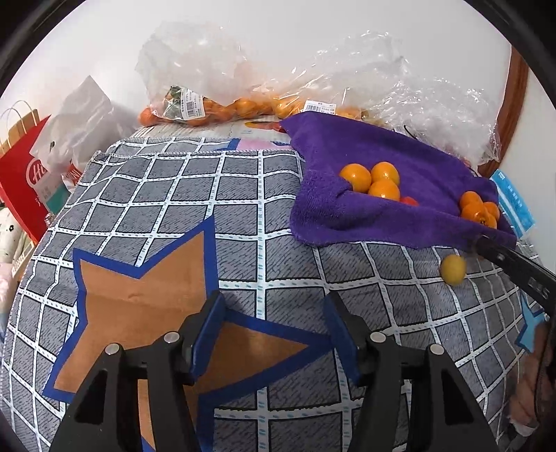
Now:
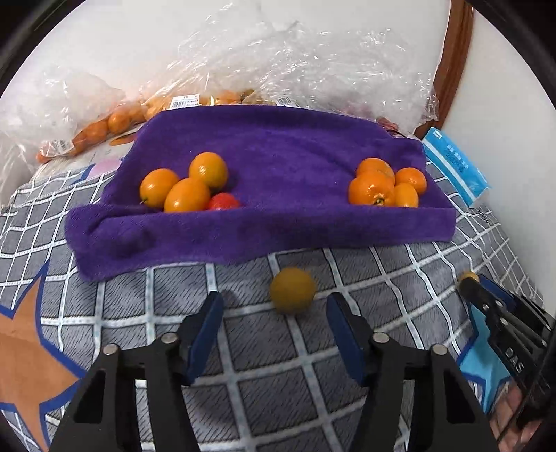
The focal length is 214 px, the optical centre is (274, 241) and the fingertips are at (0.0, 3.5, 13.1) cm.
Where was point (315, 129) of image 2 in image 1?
[419, 158]
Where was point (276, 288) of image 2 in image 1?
[448, 268]
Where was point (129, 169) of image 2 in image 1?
[325, 155]
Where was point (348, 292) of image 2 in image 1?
[470, 279]
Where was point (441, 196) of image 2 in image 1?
[507, 226]
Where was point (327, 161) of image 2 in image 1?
[438, 187]
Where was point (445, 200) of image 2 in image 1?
[509, 229]
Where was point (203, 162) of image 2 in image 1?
[388, 169]
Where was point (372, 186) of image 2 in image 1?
[478, 212]
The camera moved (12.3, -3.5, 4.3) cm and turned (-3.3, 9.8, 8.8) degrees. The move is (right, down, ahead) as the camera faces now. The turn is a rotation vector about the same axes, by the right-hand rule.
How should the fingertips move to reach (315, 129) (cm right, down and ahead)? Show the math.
Match in image 1: (419, 158)
Lens distortion: too large to triangulate
Estimated depth ≈ 27.2 cm
Right of the camera ≈ 5.8 cm
Down from the camera ≈ -16.0 cm
Offset = (right, down, depth) − fingertips = (5.8, -16.0, 27.2) − (0.0, 3.5, 13.1) = (5.8, -19.5, 14.1) cm
Is that point where the fingertips would close? no
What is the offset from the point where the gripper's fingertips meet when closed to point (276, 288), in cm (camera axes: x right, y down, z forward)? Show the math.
Match in image 1: (448, 268)
Lens distortion: too large to triangulate
Estimated depth ≈ 11.6 cm
Right of the camera = (x − centre x) × depth ÷ focal length = (276 − 274) × 11.6 ÷ 214 = 0.1 cm
Down from the camera = (y − centre y) × depth ÷ focal length = (288 − 241) × 11.6 ÷ 214 = 2.5 cm
Offset = (right, down, depth) − fingertips = (0.1, 2.5, 11.6) − (0.0, 3.5, 13.1) = (0.1, -1.0, -1.5) cm
Is that point where the fingertips would close? maybe
